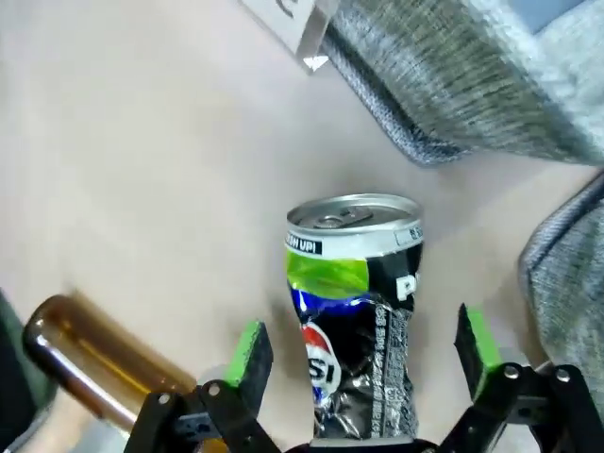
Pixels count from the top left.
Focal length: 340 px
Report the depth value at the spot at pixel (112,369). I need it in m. About 0.174 m
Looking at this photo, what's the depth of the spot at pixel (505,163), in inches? About 5.6 in
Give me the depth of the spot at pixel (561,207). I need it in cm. About 14.2 cm
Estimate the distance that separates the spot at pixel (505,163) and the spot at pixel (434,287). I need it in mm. About 72 mm
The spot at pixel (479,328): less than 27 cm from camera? Yes
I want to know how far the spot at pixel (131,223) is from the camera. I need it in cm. About 17.6 cm
